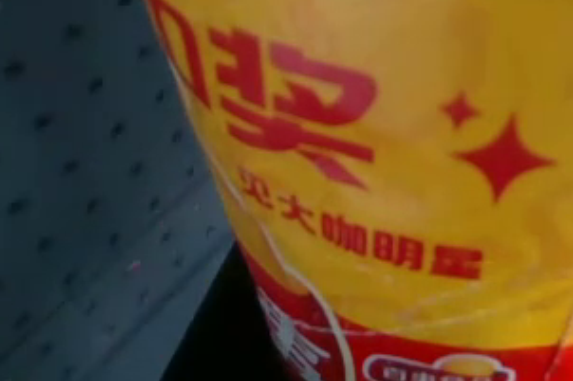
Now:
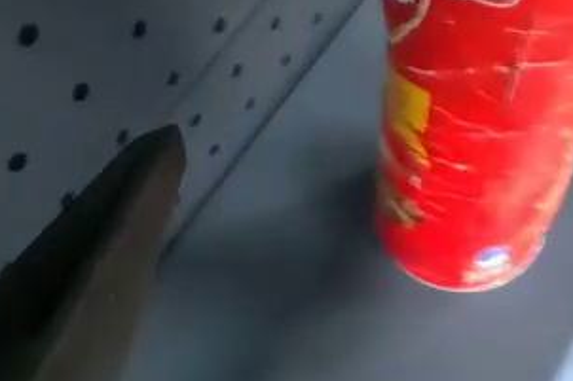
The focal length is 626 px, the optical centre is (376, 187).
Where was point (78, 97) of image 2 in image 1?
[133, 170]
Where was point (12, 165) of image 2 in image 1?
[89, 204]
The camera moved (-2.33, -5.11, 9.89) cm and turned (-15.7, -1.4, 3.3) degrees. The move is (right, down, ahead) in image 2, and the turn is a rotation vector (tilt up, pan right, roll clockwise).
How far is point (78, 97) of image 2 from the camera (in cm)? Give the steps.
In image 1: (133, 170)
Lens distortion: small
Corrected for the turn = (133, 170) rotated by (15.7, 1.4, -3.3) degrees = (135, 8)
Disparity in y = 8 - 97 = -89 px
Pixels from centre = 8 - 187 = -179 px
Depth = (focal length * move down - pixels from centre * move ahead) / disparity = (626 * (-5.11) - (-179) * 9.89) / (-89) = (-3198.86 - (-1770.31)) / (-89) = -1428.55 / (-89) = 16.1 cm
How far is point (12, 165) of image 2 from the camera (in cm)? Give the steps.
In image 1: (89, 204)
Lens distortion: small
Corrected for the turn = (89, 204) rotated by (15.7, 1.4, -3.3) degrees = (96, 47)
Disparity in y = 47 - 165 = -118 px
Pixels from centre = 47 - 187 = -140 px
Depth = (focal length * move down - pixels from centre * move ahead) / disparity = (626 * (-5.11) - (-140) * 9.89) / (-118) = (-3198.86 - (-1384.6)) / (-118) = -1814.26 / (-118) = 15.4 cm
